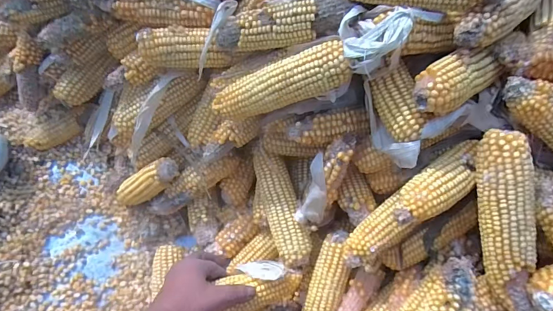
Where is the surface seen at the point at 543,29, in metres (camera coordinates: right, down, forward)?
(0.286, -0.135, 0.384)

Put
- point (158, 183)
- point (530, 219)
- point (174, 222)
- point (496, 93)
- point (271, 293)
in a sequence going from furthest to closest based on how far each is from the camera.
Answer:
point (174, 222)
point (158, 183)
point (271, 293)
point (496, 93)
point (530, 219)

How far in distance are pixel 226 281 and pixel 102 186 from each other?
308 millimetres

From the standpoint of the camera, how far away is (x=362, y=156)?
450 mm

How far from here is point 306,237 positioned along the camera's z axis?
496mm

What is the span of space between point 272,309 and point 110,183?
0.340 metres

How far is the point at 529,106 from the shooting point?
0.355 metres

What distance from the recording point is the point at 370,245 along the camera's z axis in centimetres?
43.6

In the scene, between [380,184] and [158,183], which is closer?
[380,184]

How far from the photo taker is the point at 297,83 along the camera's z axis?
392 mm

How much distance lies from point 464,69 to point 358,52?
104mm

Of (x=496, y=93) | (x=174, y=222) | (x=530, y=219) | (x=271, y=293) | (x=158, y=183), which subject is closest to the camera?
(x=530, y=219)

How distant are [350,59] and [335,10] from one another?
0.197 ft

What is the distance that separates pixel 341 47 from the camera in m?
0.375

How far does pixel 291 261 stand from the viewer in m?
0.484

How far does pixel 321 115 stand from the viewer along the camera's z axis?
44.6 cm

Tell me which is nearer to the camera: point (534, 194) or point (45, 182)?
point (534, 194)

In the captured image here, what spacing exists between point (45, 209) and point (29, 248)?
65mm

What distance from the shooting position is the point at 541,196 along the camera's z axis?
1.165 ft

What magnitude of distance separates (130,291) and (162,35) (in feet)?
1.282

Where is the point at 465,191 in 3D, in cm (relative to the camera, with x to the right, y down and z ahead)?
(20.5, 3.9, 38.7)

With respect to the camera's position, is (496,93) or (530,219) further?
(496,93)

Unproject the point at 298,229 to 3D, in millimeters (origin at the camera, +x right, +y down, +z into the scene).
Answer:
(30, 102, 490)
